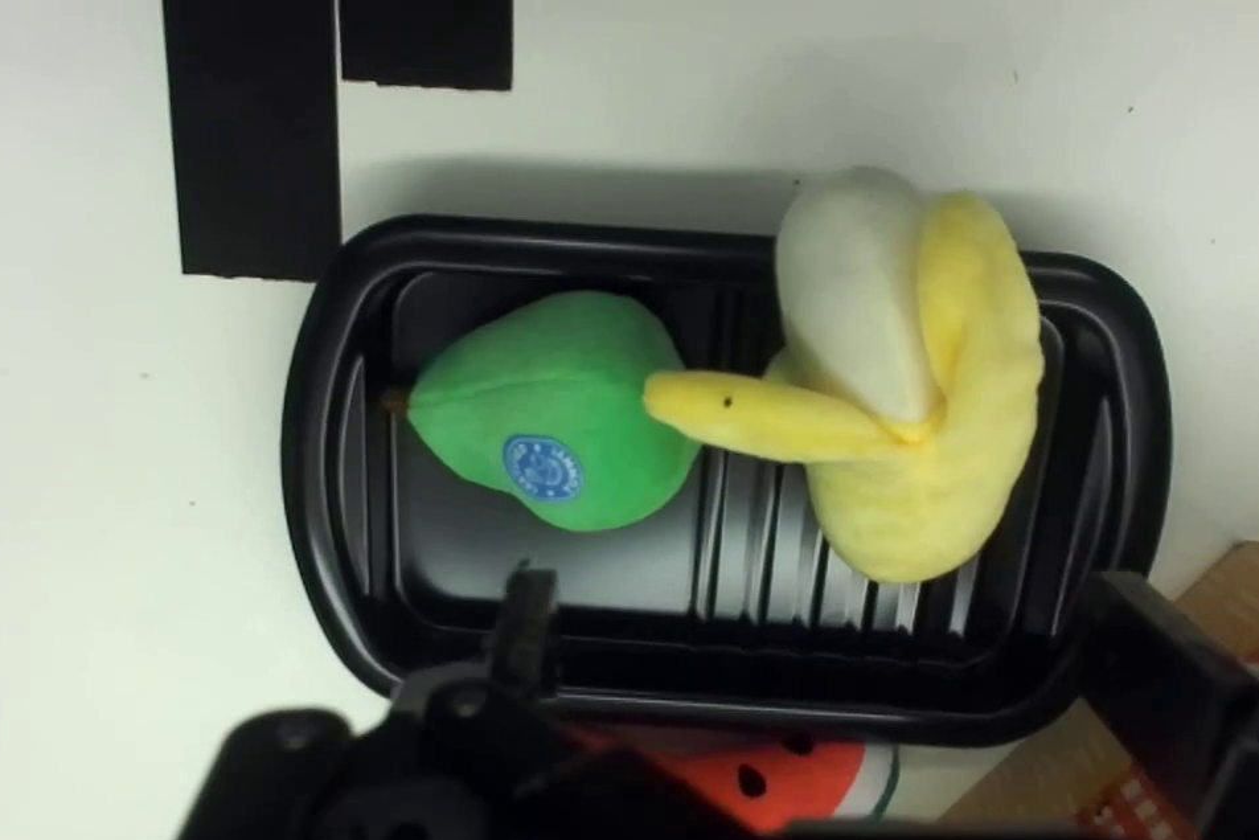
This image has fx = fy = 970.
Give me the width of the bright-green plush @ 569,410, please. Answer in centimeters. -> Around 7.2 cm.
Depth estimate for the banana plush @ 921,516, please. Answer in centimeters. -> Around 24.1 cm.
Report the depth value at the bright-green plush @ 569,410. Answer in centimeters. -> Around 24.6 cm.
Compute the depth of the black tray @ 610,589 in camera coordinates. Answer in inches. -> Around 12.8 in.
